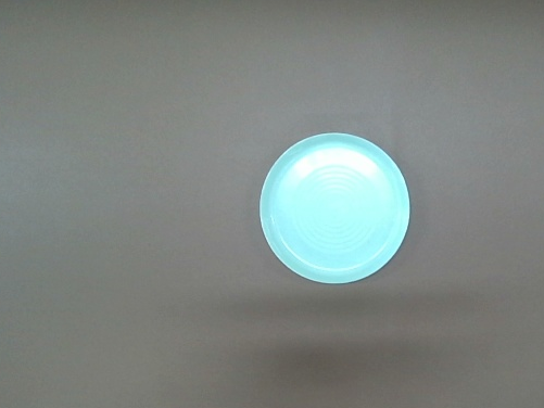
Teleop here, how wide is the plate at (334, 209) so I can set the jaws (centimetres)? Just the number. 18.5
I want to know how far the plate at (334, 209) is from the camera. (in centimetres) Just the number. 53.2
